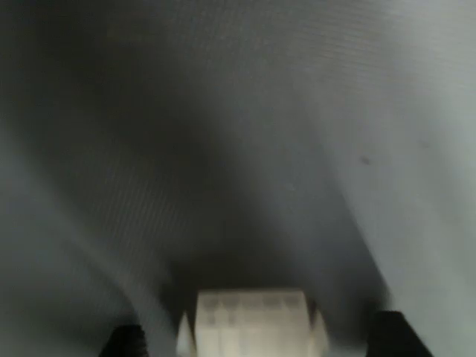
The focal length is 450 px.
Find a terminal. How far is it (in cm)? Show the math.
Position in the image: (251, 324)
Edge pixels: (181, 322), (324, 322)
Apparent size = 324 - 181 = 143 px
Physical size ~ 3.1 cm
Depth = focal length * physical size / apparent size = 450 * 3.1 / 143 = 9.8 cm
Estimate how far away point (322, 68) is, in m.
0.077
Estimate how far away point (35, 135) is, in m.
0.082
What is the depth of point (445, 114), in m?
0.081
